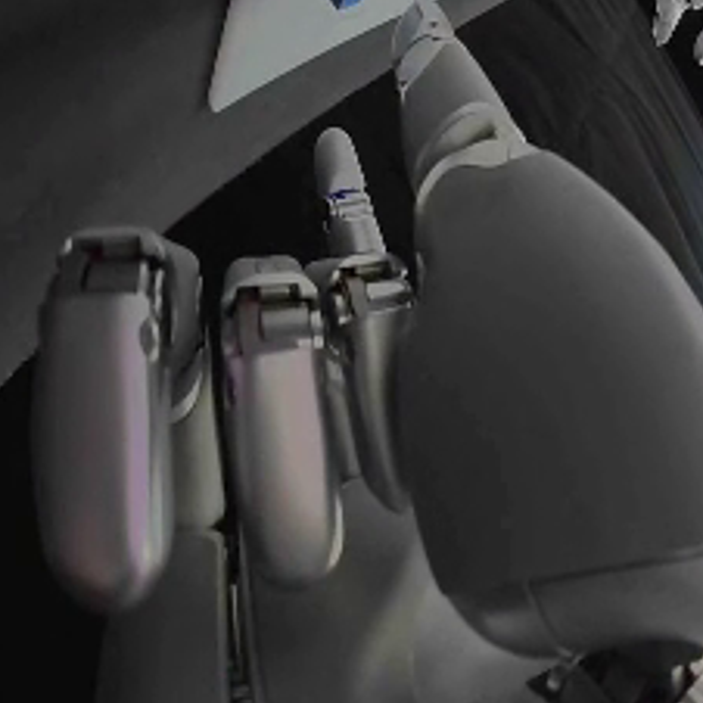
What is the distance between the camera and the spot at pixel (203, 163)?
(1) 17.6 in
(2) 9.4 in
2
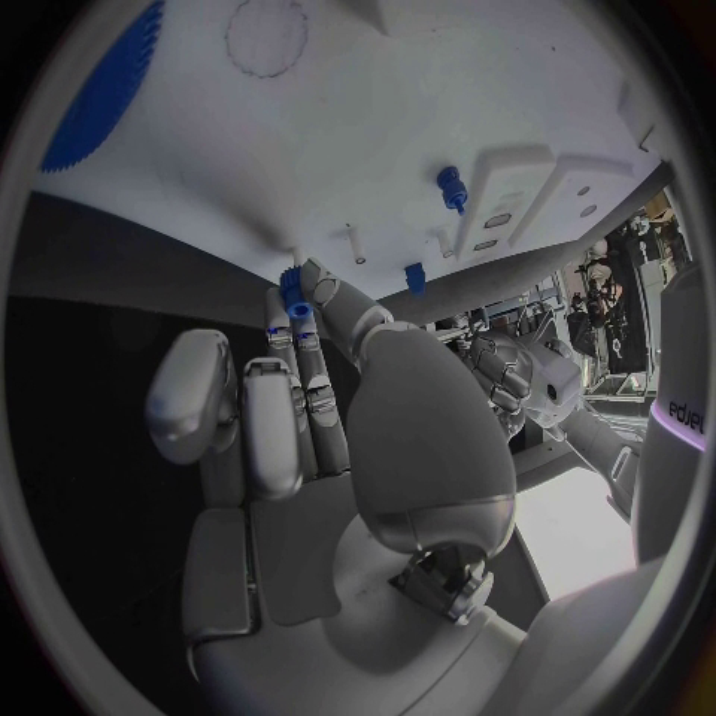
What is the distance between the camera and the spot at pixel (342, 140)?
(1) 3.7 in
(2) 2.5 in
2
